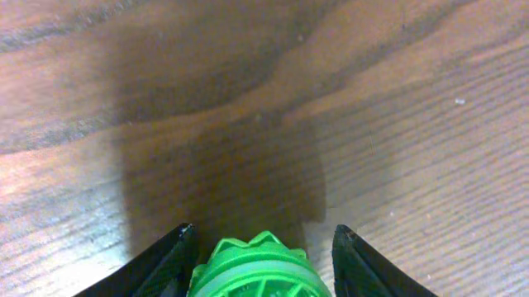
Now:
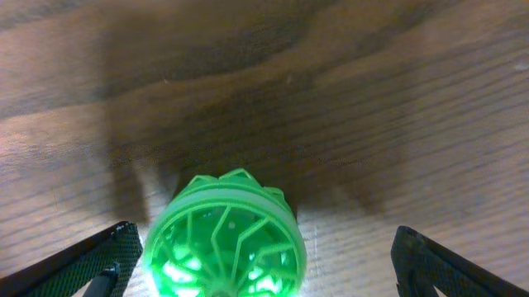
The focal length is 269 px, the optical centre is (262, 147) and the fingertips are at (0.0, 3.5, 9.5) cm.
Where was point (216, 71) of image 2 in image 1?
[183, 111]
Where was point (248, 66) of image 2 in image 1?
[216, 106]
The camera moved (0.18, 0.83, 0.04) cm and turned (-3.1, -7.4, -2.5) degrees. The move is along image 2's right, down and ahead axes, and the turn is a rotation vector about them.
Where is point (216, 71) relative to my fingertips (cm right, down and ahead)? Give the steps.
Same point in image 1: (183, 111)
Lens distortion: small
Without the rotation = (183, 111) rotated by (3.1, 7.4, 2.5) degrees = (221, 95)
Shift in y = 95 − 71 = 24 px
Pixels from centre = 95 − 147 = -52 px
Depth = (focal length × move down − pixels from centre × move ahead) / shift = (269 × 0.83 − (-52) × 0.04) / 24 = (223.27 − (-2.08)) / 24 = 225.35 / 24 = 9.4 cm
Right of the camera = (x − centre x) × depth / focal length = (216 − 262) × 9.4 / 269 = -1.6 cm
Down from the camera = (y − centre y) × depth / focal length = (71 − 147) × 9.4 / 269 = -2.7 cm
Offset = (right, down, depth) − fingertips = (-1.6, -2.7, 9.4) − (0.0, 3.5, 9.5) = (-1.6, -6.2, -0.1) cm
Between the fingers? no
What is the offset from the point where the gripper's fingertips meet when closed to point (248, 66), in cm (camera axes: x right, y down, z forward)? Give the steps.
Same point in image 1: (216, 106)
Lens distortion: small
Without the rotation = (216, 106) rotated by (3.1, 7.4, 2.5) degrees = (253, 90)
Shift in y = 90 − 66 = 24 px
Pixels from centre = 90 − 147 = -57 px
Depth = (focal length × move down − pixels from centre × move ahead) / shift = (269 × 0.83 − (-57) × 0.04) / 24 = (223.27 − (-2.28)) / 24 = 225.55 / 24 = 9.4 cm
Right of the camera = (x − centre x) × depth / focal length = (248 − 262) × 9.4 / 269 = -0.5 cm
Down from the camera = (y − centre y) × depth / focal length = (66 − 147) × 9.4 / 269 = -2.8 cm
Offset = (right, down, depth) − fingertips = (-0.5, -2.8, 9.4) − (0.0, 3.5, 9.5) = (-0.5, -6.3, -0.1) cm
Between the fingers? no
